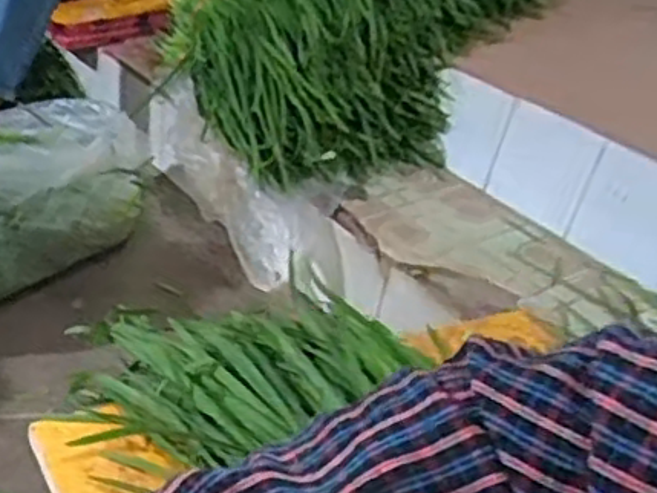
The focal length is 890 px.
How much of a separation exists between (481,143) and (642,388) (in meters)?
1.32

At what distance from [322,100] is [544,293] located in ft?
1.60

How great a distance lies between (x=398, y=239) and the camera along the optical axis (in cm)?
134.7

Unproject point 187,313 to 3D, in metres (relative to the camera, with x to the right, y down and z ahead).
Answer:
(-0.226, 0.106, 1.411)

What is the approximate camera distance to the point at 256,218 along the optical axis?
141.8 cm

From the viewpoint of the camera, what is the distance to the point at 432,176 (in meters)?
1.55

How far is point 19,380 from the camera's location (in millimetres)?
1209

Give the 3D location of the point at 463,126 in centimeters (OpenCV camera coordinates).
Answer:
(22.1, -20.1, 158.9)

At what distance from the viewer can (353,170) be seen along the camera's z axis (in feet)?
4.84

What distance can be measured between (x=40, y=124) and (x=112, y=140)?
26.5 cm

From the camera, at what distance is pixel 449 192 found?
1521 mm

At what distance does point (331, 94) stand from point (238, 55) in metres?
0.19

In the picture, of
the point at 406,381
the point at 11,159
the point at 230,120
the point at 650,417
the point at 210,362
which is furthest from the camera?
the point at 230,120

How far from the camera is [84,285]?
138.9 centimetres

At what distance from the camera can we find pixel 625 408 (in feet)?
0.97

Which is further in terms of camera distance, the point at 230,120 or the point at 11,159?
the point at 230,120

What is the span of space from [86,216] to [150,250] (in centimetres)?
18.4

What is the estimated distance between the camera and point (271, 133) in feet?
4.83

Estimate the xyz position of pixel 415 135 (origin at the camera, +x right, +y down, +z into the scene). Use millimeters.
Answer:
(141, -185, 1567)

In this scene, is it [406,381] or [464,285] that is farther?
[464,285]

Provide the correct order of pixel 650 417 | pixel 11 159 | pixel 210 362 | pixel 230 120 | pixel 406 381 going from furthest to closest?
1. pixel 230 120
2. pixel 11 159
3. pixel 210 362
4. pixel 406 381
5. pixel 650 417

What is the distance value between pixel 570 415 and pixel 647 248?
108.2cm

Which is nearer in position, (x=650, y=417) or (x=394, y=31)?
(x=650, y=417)
